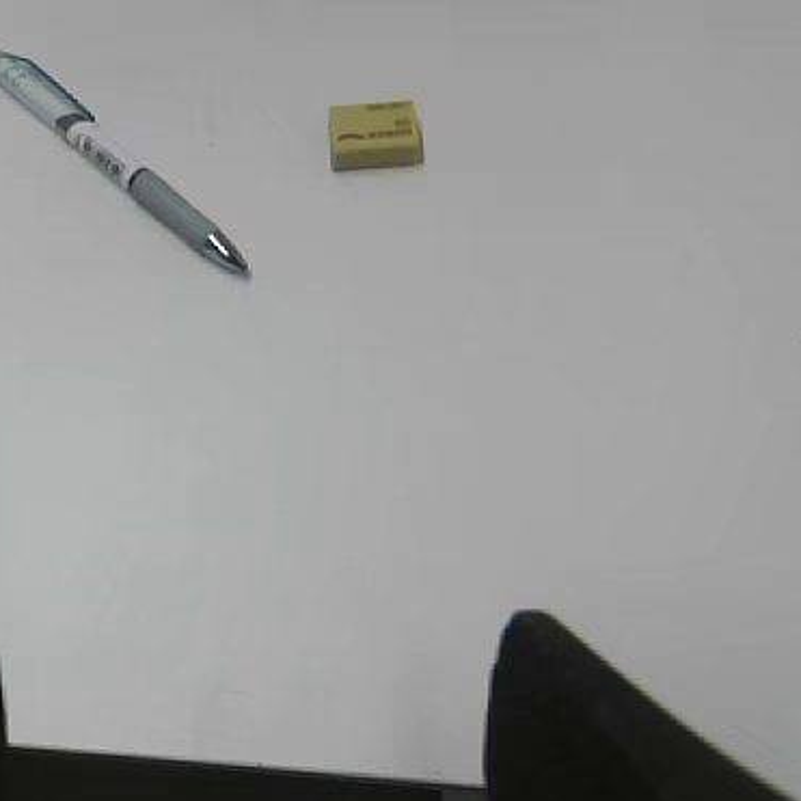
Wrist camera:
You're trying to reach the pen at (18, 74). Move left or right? left
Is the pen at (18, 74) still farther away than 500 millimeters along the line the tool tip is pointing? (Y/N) N
